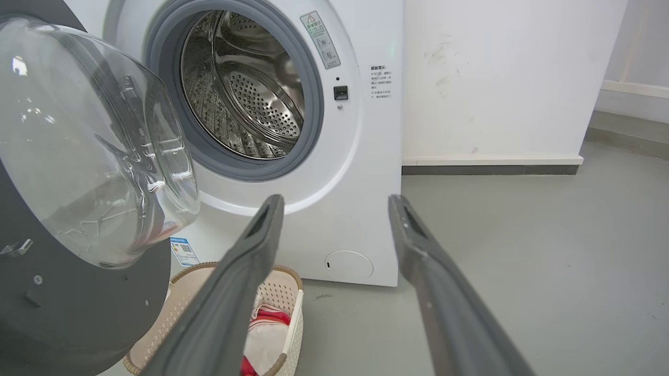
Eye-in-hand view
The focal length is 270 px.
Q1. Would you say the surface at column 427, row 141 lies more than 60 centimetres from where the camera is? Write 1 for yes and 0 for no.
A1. 1

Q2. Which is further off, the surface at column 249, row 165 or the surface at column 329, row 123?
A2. I'd go with the surface at column 249, row 165.

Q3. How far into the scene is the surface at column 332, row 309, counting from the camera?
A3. 63.3 centimetres from the camera.

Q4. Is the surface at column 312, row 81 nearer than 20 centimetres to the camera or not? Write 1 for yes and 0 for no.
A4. 0

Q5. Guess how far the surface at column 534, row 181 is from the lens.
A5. Maybe 98.0 centimetres.

